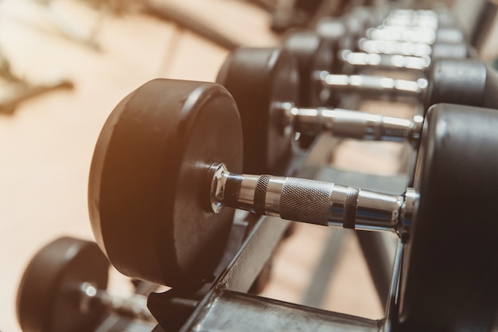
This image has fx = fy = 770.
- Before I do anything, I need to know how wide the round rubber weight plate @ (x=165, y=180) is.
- It's about 13.6 centimetres across.
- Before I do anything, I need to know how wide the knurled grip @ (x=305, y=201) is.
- It's about 3.8 centimetres across.
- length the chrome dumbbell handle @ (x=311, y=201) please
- I'd guess 14.9 centimetres.
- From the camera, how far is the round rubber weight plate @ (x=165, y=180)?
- I'd estimate 50.3 centimetres.
